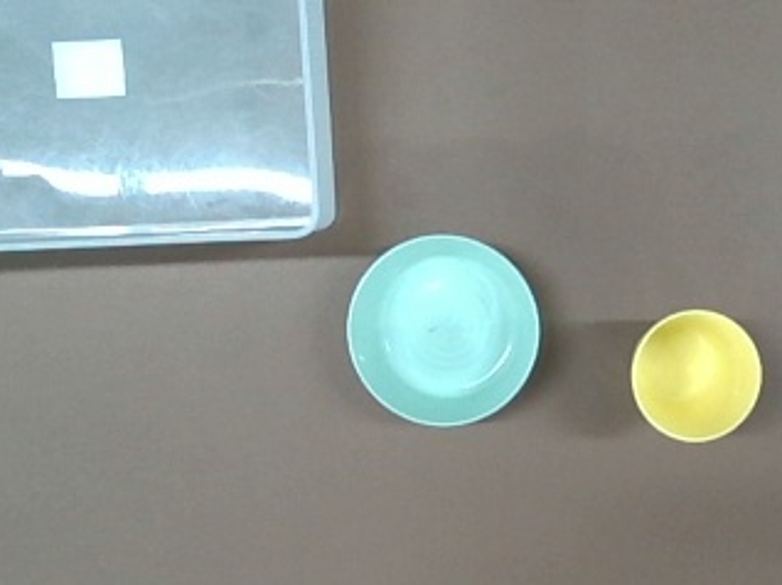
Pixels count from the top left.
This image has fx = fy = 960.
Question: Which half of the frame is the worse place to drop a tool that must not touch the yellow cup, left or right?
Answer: right

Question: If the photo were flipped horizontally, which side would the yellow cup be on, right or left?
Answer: left

